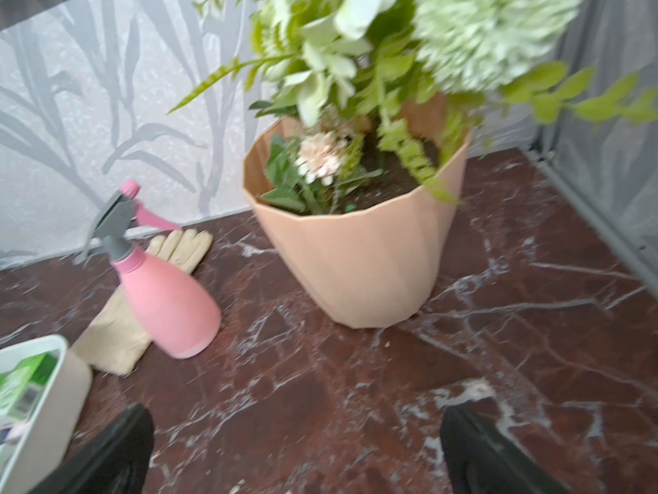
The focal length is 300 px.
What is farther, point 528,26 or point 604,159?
point 604,159

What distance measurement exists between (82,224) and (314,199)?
0.615 meters

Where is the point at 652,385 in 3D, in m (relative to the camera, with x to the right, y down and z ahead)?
(0.258, 0.103, 0.278)

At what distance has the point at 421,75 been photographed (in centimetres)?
17.8

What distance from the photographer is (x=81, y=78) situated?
0.430m

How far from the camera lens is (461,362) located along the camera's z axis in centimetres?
31.5

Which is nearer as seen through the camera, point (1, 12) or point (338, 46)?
point (338, 46)

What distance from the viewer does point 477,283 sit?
14.45 inches

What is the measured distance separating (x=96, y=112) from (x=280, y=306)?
43.1cm

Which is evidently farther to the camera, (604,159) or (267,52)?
(604,159)

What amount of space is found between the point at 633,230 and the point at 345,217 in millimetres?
426

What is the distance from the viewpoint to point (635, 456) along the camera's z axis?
25.2cm

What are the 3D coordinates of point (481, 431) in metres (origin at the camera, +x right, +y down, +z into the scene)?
(0.038, 0.044, 0.084)

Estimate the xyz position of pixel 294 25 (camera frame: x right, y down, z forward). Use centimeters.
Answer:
(-1.9, -10.6, 15.4)

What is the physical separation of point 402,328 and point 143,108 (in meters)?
0.498

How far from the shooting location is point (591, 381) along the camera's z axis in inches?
11.27

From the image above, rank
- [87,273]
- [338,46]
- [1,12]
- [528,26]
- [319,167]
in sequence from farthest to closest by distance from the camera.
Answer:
[87,273] → [1,12] → [319,167] → [338,46] → [528,26]

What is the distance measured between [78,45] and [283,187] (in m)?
0.416

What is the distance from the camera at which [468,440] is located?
0.285 feet

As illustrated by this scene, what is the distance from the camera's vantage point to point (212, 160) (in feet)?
1.751

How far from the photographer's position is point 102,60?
16.45 inches

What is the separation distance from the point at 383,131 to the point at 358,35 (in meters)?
0.055

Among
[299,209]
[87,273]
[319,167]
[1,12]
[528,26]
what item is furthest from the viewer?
[87,273]
